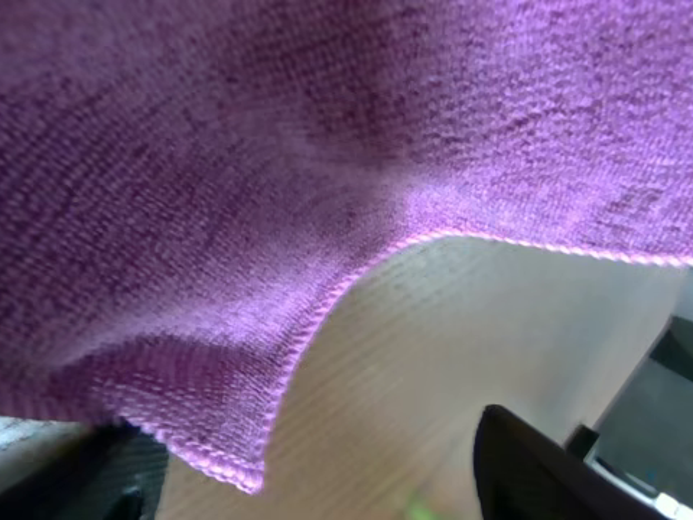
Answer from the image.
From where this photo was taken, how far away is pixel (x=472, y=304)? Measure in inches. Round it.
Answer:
7
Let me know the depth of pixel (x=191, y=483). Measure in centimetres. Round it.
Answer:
10
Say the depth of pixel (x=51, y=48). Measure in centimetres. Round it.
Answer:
6
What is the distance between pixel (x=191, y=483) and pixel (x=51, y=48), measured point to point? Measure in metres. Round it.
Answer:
0.09
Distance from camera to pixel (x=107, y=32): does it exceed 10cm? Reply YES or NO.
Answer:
NO
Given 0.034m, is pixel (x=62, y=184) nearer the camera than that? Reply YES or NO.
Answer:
NO
